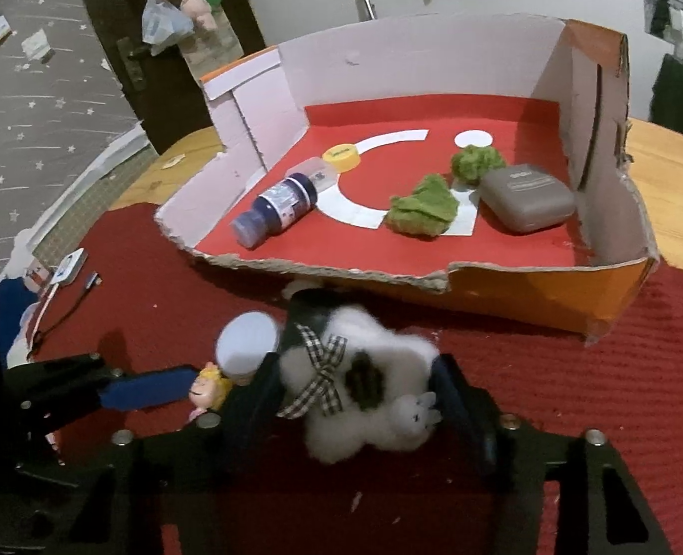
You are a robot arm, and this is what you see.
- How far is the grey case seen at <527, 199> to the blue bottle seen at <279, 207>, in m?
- 0.14 metres
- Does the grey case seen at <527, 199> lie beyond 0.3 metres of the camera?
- no
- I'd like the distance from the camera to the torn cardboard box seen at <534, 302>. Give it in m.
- 0.09 metres
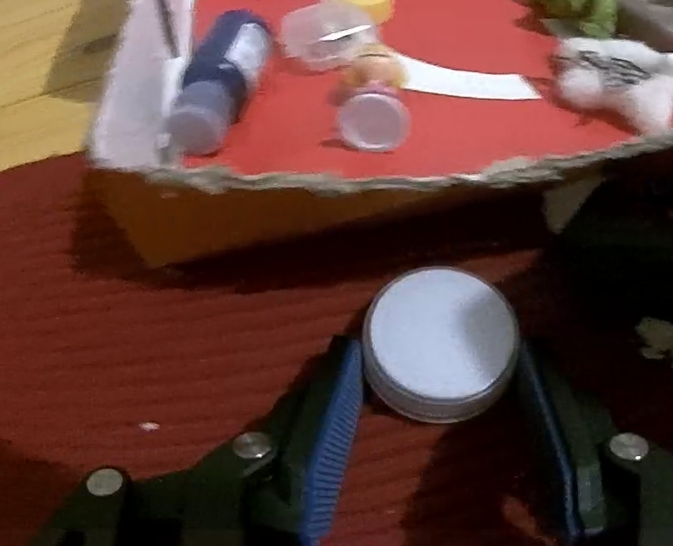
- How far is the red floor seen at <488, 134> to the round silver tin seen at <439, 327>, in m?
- 0.08 metres
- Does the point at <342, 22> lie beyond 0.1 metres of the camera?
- yes
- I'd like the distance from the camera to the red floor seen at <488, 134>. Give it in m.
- 0.17 metres
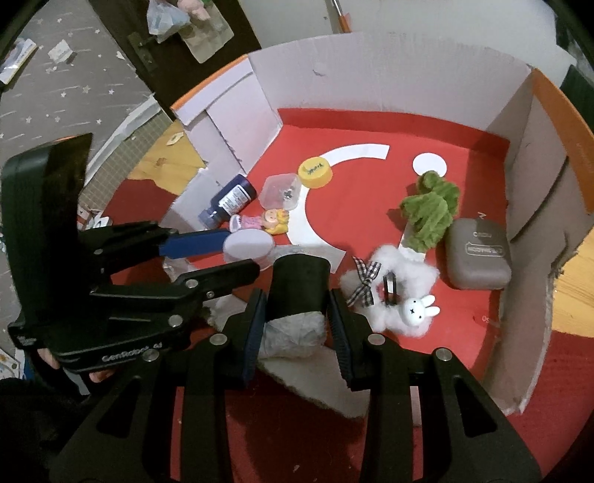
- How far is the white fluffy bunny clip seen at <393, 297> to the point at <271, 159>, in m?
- 0.19 metres
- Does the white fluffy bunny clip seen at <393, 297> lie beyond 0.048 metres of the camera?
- yes
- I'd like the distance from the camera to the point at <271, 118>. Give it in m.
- 0.25 metres
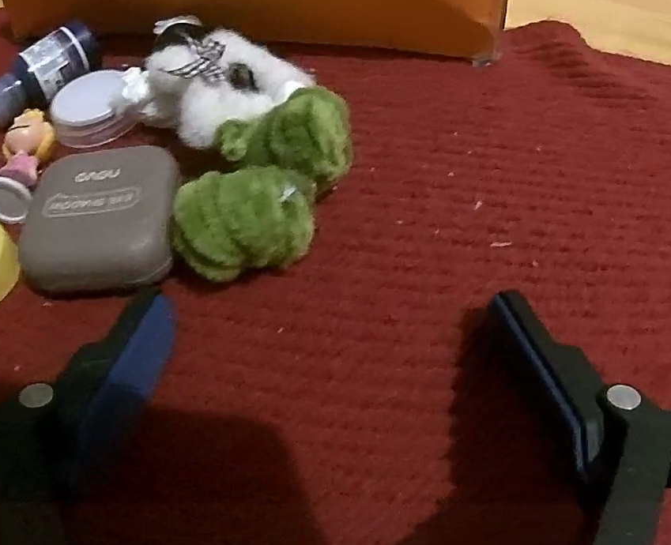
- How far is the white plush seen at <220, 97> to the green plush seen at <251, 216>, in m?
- 0.05 metres
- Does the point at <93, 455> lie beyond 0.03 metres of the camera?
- yes
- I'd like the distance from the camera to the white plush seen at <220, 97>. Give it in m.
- 0.14 metres
